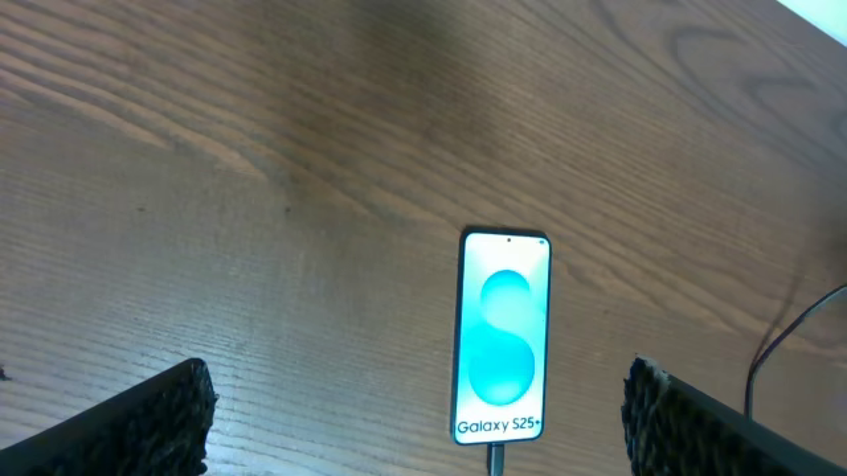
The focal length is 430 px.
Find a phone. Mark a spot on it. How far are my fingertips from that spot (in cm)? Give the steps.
Where the fingertips would meet: pixel (422, 390), depth ~ 9.5 cm
Phone: pixel (504, 253), depth ~ 32.4 cm
Ahead = object depth - fingertip depth = 32.4 - 9.5 = 22.9 cm
Right of the fingertips ~ 5.9 cm
Down from the fingertips ~ -2.3 cm
Distance = sqrt(ahead**2 + right**2 + down**2) = sqrt(22.9**2 + 5.9**2 + (-2.3)**2) = 23.8 cm
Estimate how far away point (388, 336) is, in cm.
30.4
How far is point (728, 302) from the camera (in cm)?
40.7
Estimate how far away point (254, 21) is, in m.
0.284
